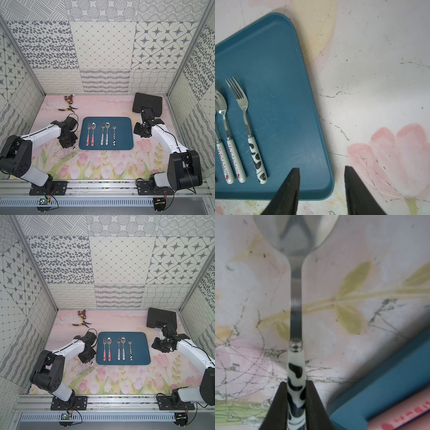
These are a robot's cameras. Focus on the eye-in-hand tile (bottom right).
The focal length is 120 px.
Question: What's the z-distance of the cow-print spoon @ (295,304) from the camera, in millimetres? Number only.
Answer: 82

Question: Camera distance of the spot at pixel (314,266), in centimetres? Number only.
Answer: 8

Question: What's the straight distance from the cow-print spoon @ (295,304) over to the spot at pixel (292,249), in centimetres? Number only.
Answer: 3

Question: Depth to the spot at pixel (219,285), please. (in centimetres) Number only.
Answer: 7

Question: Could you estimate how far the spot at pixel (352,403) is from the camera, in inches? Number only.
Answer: 5

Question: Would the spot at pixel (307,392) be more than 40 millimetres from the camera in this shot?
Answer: yes

